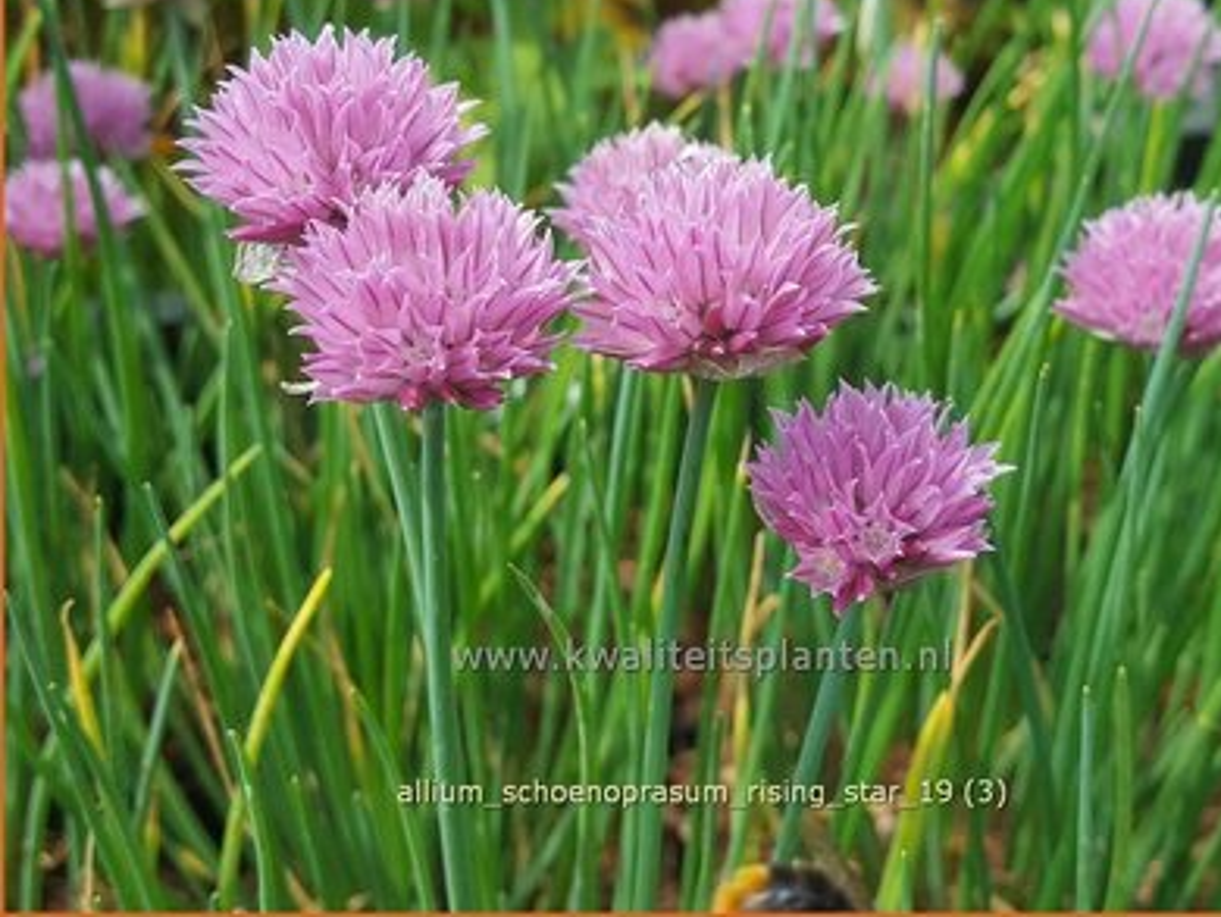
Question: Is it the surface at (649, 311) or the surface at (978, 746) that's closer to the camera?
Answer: The surface at (649, 311).

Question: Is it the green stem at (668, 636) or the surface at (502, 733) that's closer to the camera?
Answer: The green stem at (668, 636).

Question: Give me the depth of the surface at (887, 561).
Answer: Roughly 348 mm.

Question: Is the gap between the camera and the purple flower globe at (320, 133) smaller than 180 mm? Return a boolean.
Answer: False

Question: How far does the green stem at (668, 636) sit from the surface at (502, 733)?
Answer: Roughly 121 mm.

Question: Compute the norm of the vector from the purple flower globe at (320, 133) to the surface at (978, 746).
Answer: Roughly 178 mm.

